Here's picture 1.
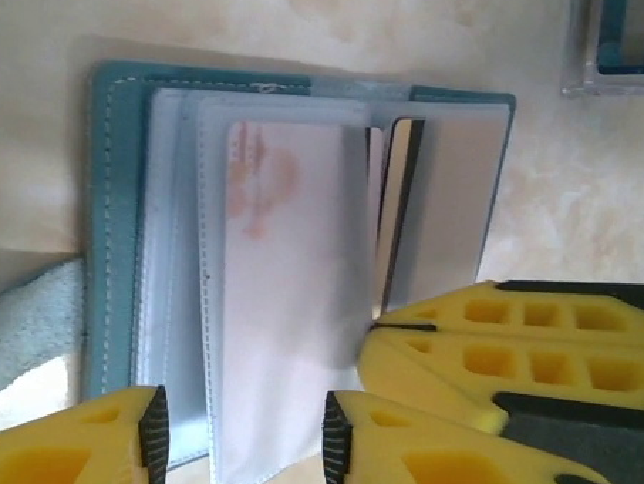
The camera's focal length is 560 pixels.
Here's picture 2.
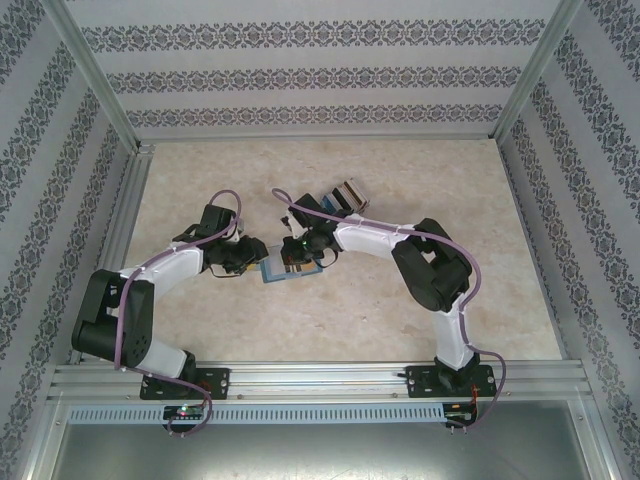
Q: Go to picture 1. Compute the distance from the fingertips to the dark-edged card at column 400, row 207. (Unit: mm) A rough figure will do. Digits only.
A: 92
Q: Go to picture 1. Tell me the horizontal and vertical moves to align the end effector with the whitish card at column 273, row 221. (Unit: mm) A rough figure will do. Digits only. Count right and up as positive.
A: (+6, +11)
